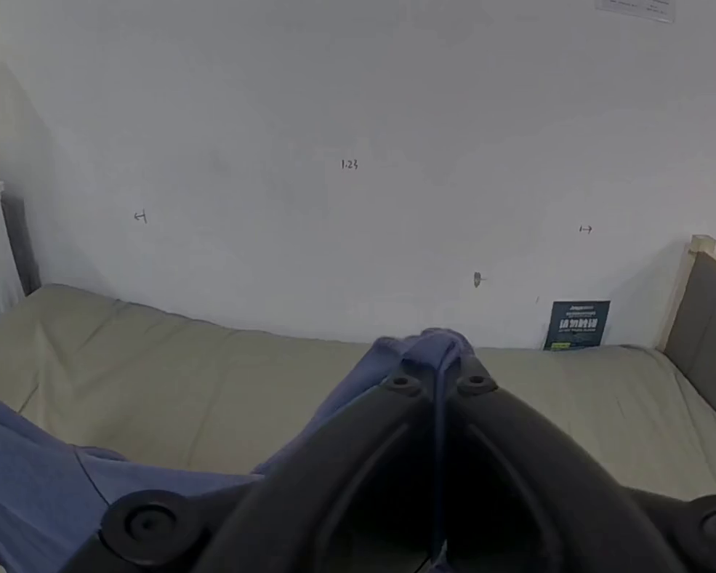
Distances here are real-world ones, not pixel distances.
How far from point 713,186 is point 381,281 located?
0.958 m

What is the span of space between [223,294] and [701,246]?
1.323 m

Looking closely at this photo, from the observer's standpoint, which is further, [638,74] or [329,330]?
[329,330]

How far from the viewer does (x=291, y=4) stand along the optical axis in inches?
31.34

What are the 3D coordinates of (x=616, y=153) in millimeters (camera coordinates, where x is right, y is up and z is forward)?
(622, 303, 822)

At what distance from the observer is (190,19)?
84.7 cm

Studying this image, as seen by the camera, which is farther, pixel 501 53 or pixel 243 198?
pixel 243 198

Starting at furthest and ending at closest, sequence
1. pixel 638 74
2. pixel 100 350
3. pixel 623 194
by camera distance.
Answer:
pixel 100 350 > pixel 623 194 > pixel 638 74

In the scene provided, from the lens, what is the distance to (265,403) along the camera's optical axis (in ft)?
2.962

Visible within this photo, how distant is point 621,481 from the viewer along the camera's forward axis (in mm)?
636

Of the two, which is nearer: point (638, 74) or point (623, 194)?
point (638, 74)

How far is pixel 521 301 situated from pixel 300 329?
0.615m

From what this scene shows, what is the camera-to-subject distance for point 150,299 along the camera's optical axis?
1249 millimetres

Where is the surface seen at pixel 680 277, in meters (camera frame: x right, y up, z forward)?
(0.864, -0.022, 0.899)

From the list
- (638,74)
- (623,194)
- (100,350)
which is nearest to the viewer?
(638,74)

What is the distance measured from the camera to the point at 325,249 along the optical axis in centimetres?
106.0

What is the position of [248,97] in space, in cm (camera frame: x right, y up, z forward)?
(-28.1, 43.7, 91.6)

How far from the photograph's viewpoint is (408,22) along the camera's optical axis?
2.538ft

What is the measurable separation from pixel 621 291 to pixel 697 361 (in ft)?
0.978

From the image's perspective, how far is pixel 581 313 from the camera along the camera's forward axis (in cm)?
104.2

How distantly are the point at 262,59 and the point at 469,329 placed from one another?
87.5 centimetres

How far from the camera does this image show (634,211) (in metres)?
0.882

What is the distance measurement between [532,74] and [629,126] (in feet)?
0.936
